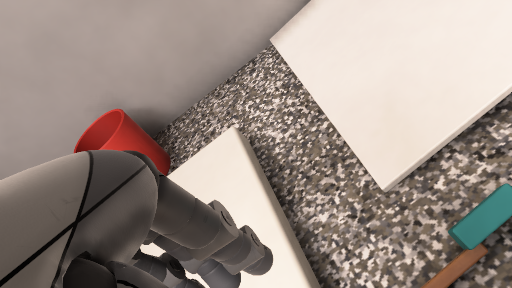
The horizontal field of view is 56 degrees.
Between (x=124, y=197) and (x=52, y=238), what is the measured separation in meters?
0.029

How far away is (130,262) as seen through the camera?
188 mm

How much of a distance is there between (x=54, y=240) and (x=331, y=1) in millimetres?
611

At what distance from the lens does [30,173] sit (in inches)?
3.88

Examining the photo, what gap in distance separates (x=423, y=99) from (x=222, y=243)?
312 mm

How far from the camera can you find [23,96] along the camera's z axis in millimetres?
645

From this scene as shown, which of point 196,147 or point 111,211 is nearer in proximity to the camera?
point 111,211

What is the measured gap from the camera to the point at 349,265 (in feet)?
1.265

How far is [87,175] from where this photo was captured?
4.12 inches

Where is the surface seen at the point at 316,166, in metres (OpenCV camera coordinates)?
(0.061, 0.023, 0.481)

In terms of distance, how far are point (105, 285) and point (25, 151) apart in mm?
676

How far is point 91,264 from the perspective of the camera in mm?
86

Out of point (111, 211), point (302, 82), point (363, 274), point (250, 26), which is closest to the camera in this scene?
point (111, 211)

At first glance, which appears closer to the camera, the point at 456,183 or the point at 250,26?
the point at 456,183

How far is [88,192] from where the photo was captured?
9.9 centimetres

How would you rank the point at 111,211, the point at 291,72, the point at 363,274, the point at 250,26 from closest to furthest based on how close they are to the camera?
the point at 111,211
the point at 363,274
the point at 291,72
the point at 250,26

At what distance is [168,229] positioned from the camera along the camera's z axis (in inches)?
6.11

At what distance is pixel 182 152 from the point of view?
0.650 metres

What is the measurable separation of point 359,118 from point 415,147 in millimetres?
80

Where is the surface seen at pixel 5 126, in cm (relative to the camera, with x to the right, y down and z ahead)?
(-34.6, -2.4, 66.0)

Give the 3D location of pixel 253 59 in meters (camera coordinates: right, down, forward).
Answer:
(-0.004, -0.124, 0.703)

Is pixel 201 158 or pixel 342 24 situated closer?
pixel 201 158
